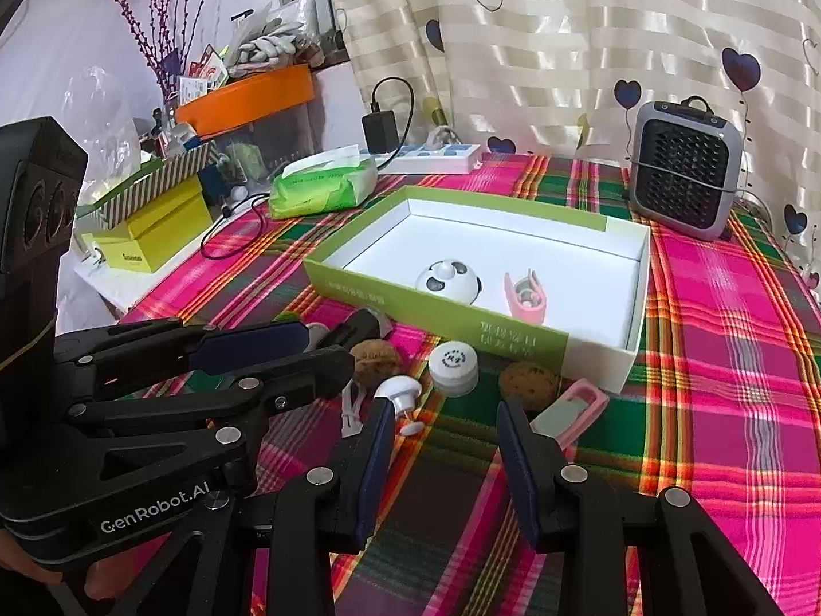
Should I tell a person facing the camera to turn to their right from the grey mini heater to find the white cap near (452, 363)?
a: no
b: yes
b

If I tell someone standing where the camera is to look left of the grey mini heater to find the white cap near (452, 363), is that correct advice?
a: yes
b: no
a

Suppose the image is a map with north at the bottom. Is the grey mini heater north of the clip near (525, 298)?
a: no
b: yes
a

